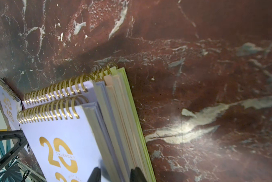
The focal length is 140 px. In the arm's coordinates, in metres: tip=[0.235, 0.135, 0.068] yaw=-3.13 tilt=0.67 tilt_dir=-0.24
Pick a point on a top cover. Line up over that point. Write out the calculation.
Top cover: at (61, 137)
Going straight down, the gripper lands at: (116, 174)
Error right in the picture: about -0.056 m
Error up in the picture: about 0.008 m
Picture right, in the arm's axes = (cos(yaw), sin(yaw)) = (cos(-3.13), sin(-3.13)) = (-1.000, -0.012)
Picture up, in the arm's axes = (-sin(yaw), cos(yaw)) = (0.012, -1.000)
Move = error right * picture right + error up * picture up = -0.056 * (-1.000, -0.012) + 0.008 * (0.012, -1.000) = (0.056, -0.007) m
New position = tip + move = (0.235, 0.135) + (0.056, -0.007) = (0.291, 0.128) m
Length of the move = sqrt(0.056^2 + (-0.007)^2) = 0.056 m
Lined up to begin with (within 0.02 m)? 0.056 >= 0.02, so no
